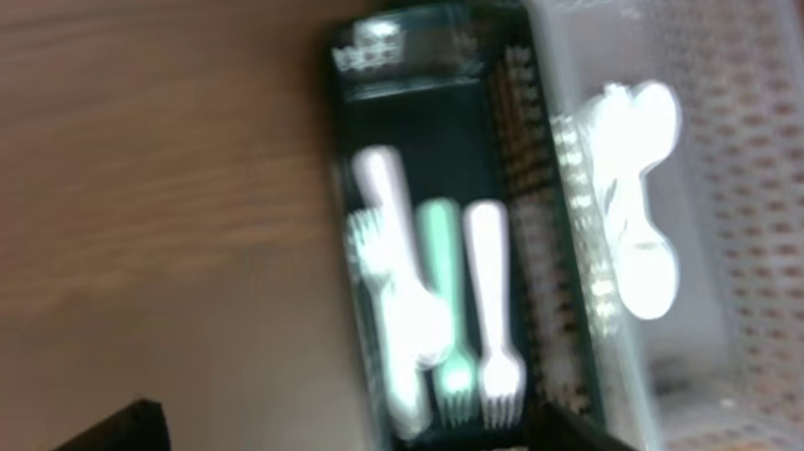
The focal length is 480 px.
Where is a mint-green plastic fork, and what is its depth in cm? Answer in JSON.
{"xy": [437, 213], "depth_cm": 34.4}
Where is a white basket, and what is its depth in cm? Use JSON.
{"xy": [708, 367], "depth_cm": 33.9}
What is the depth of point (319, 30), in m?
0.36
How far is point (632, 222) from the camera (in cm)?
33.8
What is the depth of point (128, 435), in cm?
8.0
